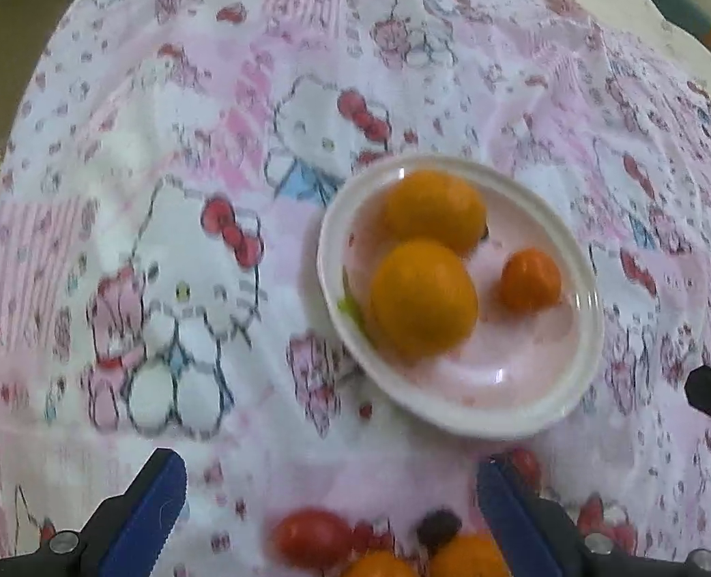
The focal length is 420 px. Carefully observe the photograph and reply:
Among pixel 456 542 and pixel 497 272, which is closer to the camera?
pixel 456 542

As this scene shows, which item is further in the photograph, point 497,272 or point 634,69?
point 634,69

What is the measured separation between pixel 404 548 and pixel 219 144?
0.860 ft

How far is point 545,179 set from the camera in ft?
1.119

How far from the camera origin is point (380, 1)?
1.271ft

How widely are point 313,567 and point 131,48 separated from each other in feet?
1.246

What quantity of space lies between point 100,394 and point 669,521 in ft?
1.274

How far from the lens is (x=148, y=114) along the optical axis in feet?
0.782

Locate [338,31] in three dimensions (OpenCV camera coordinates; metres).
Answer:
(-0.012, -0.257, 0.360)

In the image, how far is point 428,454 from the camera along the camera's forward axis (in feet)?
0.706

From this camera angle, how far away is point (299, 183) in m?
0.262

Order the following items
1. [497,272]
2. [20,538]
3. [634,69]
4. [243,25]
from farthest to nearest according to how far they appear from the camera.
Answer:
[634,69], [243,25], [497,272], [20,538]

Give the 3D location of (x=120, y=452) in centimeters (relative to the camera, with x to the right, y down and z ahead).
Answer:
(-10.8, 7.3, 16.0)

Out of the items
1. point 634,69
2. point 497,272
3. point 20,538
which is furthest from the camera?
point 634,69

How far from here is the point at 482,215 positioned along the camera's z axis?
0.252 meters

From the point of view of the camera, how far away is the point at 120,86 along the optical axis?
0.256 metres

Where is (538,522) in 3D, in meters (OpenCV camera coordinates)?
(0.040, 0.048, 0.074)

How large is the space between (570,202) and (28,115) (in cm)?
43.7

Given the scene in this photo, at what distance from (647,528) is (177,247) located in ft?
1.143

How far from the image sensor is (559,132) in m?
0.379

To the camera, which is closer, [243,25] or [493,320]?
[493,320]

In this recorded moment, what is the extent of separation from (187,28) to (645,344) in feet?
1.468

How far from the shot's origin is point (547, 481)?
0.726 feet
